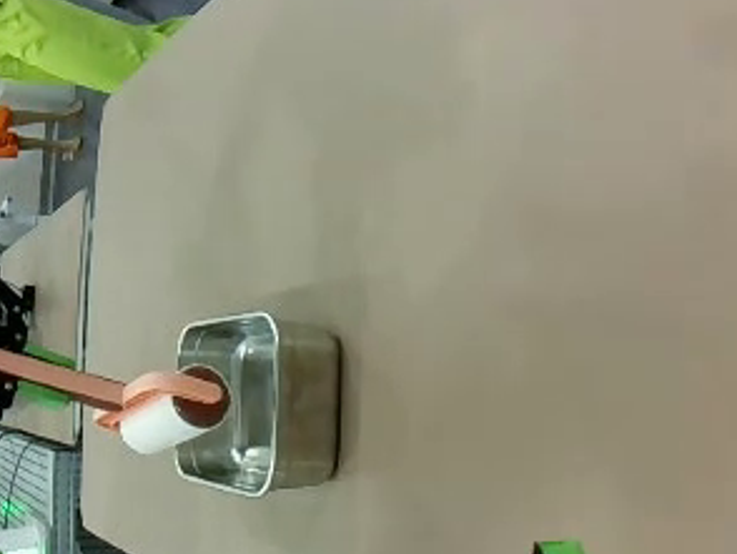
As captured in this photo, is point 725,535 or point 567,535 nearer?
point 725,535

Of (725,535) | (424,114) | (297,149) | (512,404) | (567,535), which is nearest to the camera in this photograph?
(725,535)

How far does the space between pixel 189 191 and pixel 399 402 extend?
1.426ft

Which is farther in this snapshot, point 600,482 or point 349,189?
point 349,189

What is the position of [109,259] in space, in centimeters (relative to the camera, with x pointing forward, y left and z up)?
(113.9, 33.2, 2.5)

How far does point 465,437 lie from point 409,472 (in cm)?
5.6

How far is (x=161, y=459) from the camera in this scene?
0.91 m

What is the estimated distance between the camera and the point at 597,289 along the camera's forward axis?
43.5 cm

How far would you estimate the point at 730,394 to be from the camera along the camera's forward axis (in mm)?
362

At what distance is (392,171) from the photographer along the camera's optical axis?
1.967ft

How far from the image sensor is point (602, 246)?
434mm

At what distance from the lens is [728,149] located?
37.6 centimetres

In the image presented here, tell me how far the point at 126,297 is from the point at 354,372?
524 mm

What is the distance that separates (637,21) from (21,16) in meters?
1.95

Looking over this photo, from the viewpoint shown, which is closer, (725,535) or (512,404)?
(725,535)

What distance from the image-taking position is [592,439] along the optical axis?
42.6 cm

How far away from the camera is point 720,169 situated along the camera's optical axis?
14.91 inches

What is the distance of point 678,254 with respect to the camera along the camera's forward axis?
0.40 m

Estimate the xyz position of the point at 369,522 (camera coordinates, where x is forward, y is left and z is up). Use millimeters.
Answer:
(575, -2, -158)

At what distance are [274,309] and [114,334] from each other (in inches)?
17.10

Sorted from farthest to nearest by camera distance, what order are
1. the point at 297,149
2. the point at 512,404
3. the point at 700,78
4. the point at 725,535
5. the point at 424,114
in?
the point at 297,149 → the point at 424,114 → the point at 512,404 → the point at 700,78 → the point at 725,535

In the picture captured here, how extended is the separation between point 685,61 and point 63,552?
1.89 meters

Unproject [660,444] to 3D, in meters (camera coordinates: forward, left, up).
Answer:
(0.391, -0.132, -0.073)
